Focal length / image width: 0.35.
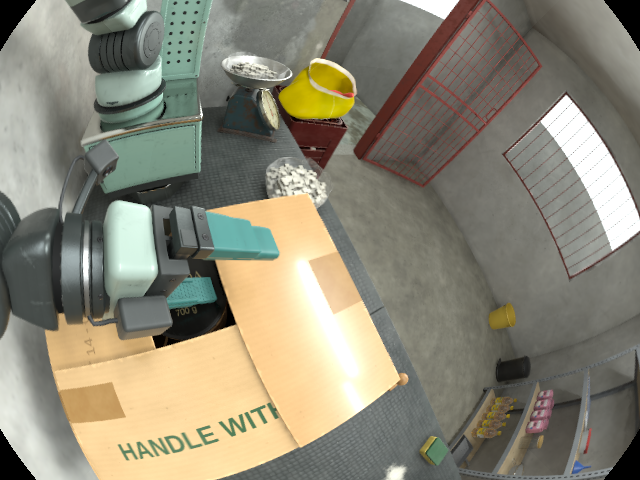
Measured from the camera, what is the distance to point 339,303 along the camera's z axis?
0.271 metres

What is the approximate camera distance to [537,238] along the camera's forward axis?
5.157ft

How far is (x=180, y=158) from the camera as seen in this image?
0.393 meters

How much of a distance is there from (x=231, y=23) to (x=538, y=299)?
3458 mm

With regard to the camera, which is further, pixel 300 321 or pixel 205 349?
pixel 300 321

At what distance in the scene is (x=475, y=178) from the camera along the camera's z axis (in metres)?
2.082

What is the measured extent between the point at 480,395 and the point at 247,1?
327.1 centimetres

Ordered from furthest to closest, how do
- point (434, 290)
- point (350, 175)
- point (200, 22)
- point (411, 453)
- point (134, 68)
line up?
1. point (350, 175)
2. point (434, 290)
3. point (411, 453)
4. point (200, 22)
5. point (134, 68)

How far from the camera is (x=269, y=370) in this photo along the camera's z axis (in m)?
0.202

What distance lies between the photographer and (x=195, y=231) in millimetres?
117

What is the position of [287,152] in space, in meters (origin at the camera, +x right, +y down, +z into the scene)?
(-0.112, -0.300, 0.724)

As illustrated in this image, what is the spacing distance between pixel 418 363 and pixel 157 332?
1.699m

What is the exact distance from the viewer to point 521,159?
2.590 metres

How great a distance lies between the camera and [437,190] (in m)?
2.561

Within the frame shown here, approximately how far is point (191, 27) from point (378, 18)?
3.839 m

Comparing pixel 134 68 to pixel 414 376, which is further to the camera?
pixel 414 376

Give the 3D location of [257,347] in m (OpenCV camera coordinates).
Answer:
(-0.065, 0.113, 0.210)

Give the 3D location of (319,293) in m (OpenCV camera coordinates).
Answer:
(-0.001, 0.065, 0.268)

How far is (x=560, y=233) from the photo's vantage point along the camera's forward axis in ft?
7.266

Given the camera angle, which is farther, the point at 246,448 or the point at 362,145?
the point at 362,145

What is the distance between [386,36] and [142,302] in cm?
398.0

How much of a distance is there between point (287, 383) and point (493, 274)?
285.9 centimetres

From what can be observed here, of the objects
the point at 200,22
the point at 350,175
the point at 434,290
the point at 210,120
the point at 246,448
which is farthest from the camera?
the point at 350,175
